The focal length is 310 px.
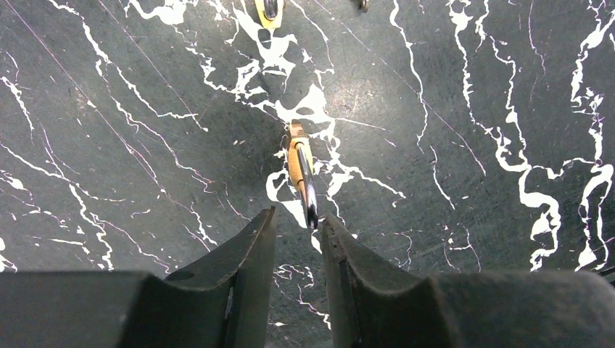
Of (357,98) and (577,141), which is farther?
(577,141)

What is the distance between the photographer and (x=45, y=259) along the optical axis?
0.201 meters

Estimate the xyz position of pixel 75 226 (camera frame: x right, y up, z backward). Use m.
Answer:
(-0.141, -0.031, -0.193)

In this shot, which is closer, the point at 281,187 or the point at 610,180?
the point at 281,187

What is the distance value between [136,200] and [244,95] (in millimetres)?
93

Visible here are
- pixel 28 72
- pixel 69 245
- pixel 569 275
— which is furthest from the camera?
pixel 69 245

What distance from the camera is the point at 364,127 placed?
0.183 m

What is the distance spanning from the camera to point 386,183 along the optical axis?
201mm

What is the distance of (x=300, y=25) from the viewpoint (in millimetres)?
156

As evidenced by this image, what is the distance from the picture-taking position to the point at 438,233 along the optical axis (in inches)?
8.80

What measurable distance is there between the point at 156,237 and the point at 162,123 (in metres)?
0.077

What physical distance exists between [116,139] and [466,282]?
0.186 meters

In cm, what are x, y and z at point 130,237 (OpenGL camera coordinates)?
(-11.0, -3.9, -20.0)

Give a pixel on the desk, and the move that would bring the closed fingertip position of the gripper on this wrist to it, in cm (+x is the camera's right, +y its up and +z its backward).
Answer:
[471,87], offset (10.0, 6.9, -2.9)

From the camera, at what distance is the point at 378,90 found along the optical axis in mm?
174

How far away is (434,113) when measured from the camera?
18.3cm

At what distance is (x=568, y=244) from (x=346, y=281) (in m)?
0.264

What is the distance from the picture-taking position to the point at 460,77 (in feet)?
0.575
